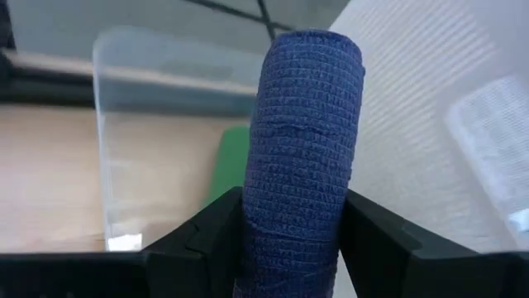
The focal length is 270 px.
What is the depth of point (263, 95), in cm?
9.8
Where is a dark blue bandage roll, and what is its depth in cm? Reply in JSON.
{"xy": [303, 128], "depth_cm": 8.9}
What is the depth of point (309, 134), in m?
0.088
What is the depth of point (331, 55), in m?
0.091
